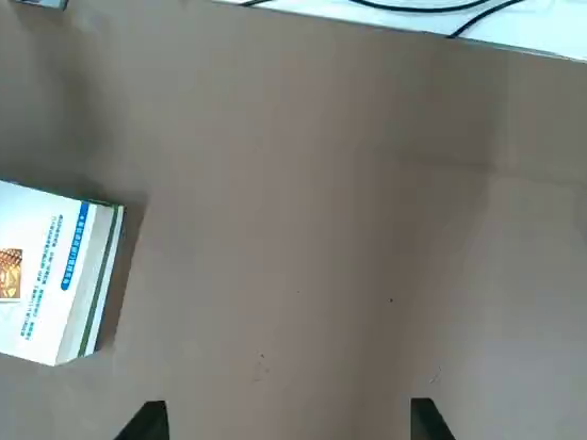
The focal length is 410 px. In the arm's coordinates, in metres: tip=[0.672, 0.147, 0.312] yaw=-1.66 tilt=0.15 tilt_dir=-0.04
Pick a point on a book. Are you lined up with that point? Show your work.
Book: at (45, 247)
Going straight down, the gripper lands at: (311, 317)
Error right in the image ≈ -0.267 m
Error up in the image ≈ 0.076 m
Image right, in the arm's axes = (cos(yaw), sin(yaw)) = (cos(-1.66), sin(-1.66)) = (-0.089, -0.996)
Image up, in the arm's axes = (-sin(yaw), cos(yaw)) = (0.996, -0.089)
Move = error right · image right + error up · image up = -0.267 · (-0.089, -0.996) + 0.076 · (0.996, -0.089) = (0.099, 0.259) m
Target = tip + move = (0.672, 0.147) + (0.099, 0.259) = (0.771, 0.406) m
Distance to move = √(0.099² + 0.259²) = 0.277 m
Lined up (within 0.02 m)? 0.277 ≥ 0.02, so no
